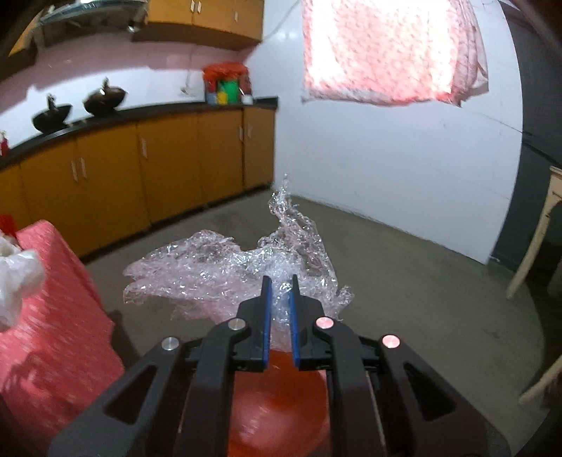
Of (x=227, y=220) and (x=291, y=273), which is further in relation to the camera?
(x=227, y=220)

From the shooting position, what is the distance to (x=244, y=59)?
63.56 inches

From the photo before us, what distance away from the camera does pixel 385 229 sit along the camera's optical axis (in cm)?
136.1

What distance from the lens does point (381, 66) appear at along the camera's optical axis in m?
0.96

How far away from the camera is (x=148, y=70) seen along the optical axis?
112.6 centimetres

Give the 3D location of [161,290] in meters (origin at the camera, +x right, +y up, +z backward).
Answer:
(-0.076, -0.039, -0.120)

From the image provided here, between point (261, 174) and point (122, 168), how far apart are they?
3.719ft

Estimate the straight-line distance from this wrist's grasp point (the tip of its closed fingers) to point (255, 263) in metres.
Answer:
0.02

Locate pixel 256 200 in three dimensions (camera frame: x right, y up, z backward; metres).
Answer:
(-0.181, 0.233, -1.711)

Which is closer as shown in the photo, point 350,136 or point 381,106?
point 381,106

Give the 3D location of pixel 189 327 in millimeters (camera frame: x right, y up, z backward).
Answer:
(-322, -351, -668)

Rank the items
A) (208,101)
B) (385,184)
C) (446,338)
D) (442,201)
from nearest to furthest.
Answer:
1. (446,338)
2. (442,201)
3. (385,184)
4. (208,101)

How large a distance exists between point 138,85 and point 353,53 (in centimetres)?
160.5

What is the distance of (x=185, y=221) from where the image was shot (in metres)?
1.36

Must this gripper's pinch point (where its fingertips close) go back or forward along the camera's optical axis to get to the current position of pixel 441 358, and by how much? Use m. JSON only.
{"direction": "forward", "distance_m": 0.381}

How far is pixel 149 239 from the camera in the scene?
3.788 feet

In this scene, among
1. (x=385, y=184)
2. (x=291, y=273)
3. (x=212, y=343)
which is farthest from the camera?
(x=385, y=184)

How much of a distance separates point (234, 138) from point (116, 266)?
1.16 metres

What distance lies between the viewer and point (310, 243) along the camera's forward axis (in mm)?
132

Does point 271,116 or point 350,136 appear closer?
point 350,136

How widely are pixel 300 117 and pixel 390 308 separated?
1.46 metres

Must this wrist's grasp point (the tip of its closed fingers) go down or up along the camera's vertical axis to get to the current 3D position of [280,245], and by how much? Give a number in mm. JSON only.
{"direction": "up", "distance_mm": 26}

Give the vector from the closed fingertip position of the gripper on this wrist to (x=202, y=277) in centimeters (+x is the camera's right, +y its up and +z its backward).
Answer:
(-5.1, 0.6, -0.1)

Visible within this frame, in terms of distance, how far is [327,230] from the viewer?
4.307ft

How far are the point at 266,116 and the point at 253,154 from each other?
1.140ft

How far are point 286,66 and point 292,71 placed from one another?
75mm

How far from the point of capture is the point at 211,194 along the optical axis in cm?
147.7
